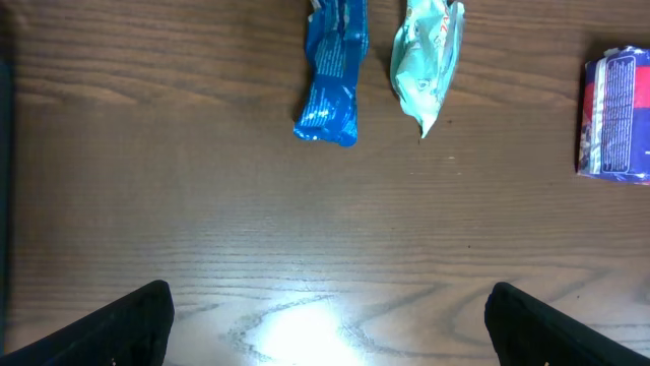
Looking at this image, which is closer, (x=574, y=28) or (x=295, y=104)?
(x=295, y=104)

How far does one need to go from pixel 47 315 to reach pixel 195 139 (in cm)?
19.8

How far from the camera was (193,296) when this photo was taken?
299 mm

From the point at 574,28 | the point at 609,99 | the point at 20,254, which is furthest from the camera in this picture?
the point at 574,28

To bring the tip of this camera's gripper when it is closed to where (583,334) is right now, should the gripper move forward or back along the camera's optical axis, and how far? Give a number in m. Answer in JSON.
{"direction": "back", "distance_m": 0.030}

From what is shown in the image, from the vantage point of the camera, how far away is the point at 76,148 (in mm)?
280

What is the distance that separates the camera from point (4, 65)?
0.867ft

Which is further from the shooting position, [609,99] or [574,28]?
[574,28]

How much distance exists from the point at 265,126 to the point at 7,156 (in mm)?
212

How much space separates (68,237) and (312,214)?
21.2 cm

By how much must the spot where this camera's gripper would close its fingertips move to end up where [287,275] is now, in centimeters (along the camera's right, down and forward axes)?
(-3.7, 5.2, 21.5)

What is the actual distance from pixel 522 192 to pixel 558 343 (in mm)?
315

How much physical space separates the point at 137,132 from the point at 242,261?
0.480 feet

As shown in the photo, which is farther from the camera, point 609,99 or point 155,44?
point 609,99

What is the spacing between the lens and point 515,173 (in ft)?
1.112

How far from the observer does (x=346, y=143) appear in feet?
0.990

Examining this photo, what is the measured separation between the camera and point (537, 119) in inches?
13.39

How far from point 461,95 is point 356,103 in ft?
0.351

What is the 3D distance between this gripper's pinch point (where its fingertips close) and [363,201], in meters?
0.225

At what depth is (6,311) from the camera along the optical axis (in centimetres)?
27.8

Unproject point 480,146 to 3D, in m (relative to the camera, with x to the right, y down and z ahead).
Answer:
(0.154, -0.037, 0.332)

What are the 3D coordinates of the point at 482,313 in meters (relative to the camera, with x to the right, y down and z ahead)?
(0.160, 0.135, 0.340)

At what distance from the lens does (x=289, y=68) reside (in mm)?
302

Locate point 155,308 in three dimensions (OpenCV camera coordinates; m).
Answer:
(-0.048, 0.035, 0.091)

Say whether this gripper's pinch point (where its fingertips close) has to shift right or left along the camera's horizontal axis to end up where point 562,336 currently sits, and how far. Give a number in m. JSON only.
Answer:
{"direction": "right", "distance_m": 0.049}

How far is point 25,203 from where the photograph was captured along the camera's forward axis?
27.6 centimetres

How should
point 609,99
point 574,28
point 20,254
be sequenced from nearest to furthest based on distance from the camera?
point 20,254 < point 609,99 < point 574,28
